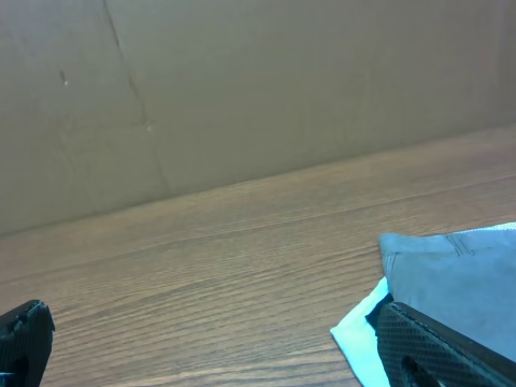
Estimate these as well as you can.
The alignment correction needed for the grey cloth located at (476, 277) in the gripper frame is 23.6 centimetres right and 12.9 centimetres down.
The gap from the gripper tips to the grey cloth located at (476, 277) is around 32.5 centimetres.
